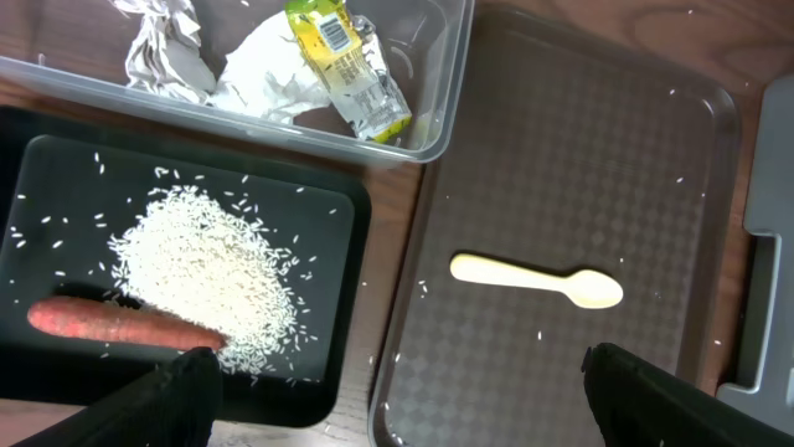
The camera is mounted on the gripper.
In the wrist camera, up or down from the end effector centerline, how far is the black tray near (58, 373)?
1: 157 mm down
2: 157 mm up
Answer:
1
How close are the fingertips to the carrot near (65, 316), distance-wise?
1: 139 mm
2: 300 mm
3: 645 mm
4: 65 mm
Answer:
2
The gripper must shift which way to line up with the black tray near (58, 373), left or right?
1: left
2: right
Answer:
1
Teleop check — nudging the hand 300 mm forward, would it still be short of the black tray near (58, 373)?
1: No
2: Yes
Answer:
1
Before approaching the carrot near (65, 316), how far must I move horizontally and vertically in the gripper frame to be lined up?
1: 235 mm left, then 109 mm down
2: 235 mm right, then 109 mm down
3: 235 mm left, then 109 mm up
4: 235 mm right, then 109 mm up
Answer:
1
